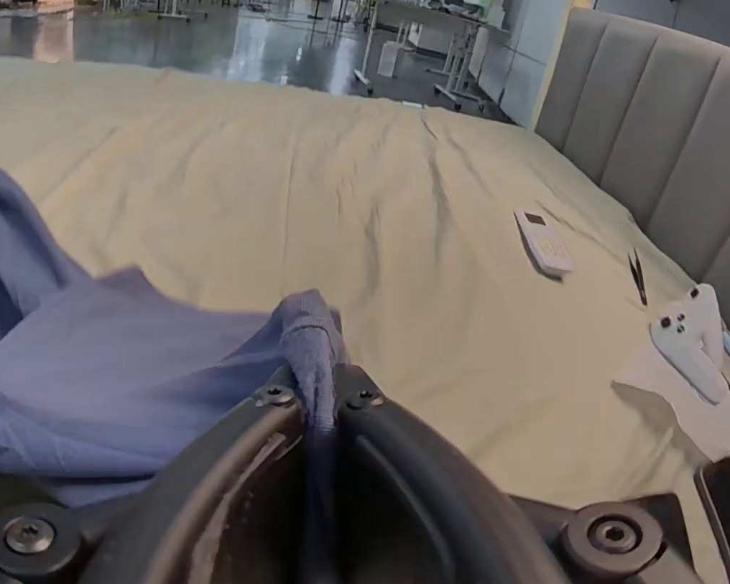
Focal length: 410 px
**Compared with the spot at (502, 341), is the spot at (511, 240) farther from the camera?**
yes

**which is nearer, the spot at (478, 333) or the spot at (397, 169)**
spot at (478, 333)

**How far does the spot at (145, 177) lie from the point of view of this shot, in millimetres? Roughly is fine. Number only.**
418

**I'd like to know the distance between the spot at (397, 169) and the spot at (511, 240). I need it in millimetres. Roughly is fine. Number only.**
203

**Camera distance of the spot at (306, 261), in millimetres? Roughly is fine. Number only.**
383

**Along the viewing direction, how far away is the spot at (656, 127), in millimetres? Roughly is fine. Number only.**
560

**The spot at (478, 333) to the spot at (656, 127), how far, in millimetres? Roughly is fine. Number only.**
547

